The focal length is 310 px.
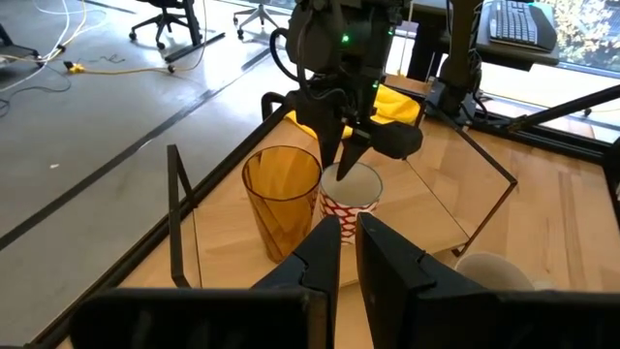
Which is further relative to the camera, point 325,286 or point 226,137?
point 226,137

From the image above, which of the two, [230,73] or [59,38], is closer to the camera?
[230,73]

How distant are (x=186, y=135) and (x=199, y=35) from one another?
1.54m

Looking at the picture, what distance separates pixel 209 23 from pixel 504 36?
3.34 metres

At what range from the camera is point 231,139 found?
2.10m

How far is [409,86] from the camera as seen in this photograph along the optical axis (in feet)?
2.99

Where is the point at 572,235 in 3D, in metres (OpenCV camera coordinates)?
(0.467, 0.104, 0.559)

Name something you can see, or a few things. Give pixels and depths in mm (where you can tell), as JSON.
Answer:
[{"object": "amber tumbler", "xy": [282, 199]}, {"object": "white mug", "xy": [350, 200], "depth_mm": 400}]

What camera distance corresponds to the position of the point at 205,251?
0.45 meters

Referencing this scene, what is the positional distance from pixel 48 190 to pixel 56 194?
6.6cm

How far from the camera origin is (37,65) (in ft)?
8.86

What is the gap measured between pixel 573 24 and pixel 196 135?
9.765 feet

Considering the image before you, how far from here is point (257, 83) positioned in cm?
264.5

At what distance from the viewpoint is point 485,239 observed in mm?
544

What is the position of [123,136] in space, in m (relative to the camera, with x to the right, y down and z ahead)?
(-1.263, -0.276, 2.076)

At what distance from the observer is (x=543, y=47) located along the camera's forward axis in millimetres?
954

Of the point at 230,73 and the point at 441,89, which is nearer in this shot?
the point at 441,89

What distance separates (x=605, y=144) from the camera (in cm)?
71.7
